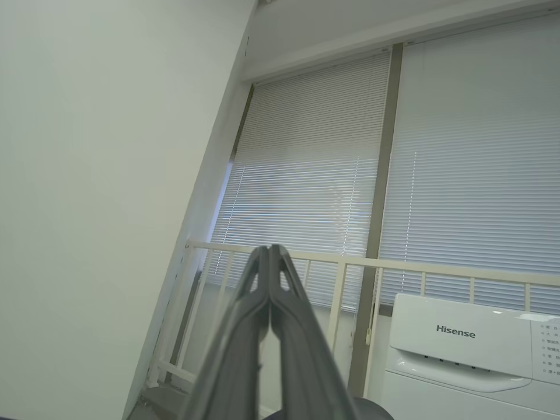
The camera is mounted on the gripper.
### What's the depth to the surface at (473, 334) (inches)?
About 16.7 inches from the camera.

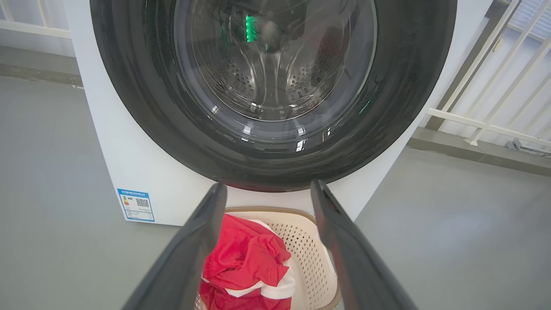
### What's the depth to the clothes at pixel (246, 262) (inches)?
About 13.1 inches from the camera.

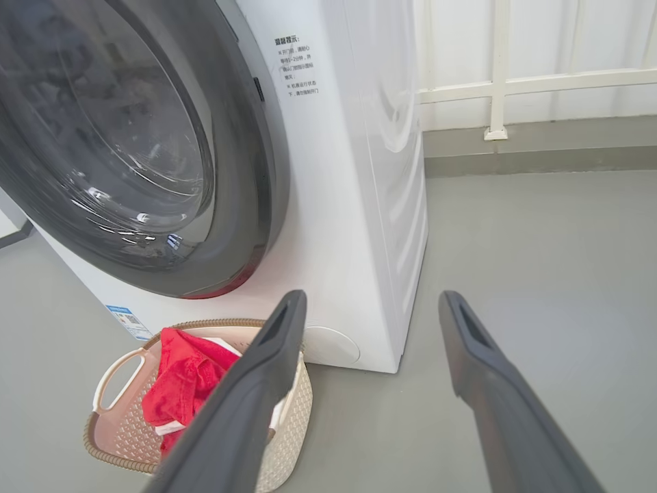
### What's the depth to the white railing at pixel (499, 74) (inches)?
About 31.8 inches from the camera.

